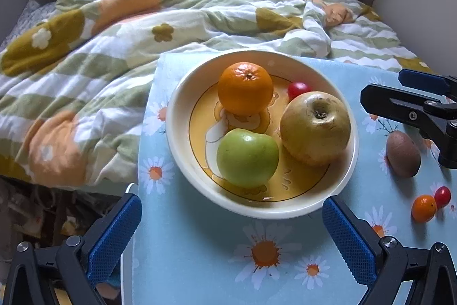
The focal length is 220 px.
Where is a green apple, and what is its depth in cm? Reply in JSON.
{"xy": [247, 155], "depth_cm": 16.4}
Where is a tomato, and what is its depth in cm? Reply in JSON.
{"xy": [297, 88], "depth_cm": 23.8}
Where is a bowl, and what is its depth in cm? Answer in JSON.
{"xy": [196, 123], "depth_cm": 22.9}
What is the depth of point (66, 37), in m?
0.487
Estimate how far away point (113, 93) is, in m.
0.477
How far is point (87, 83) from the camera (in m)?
0.484
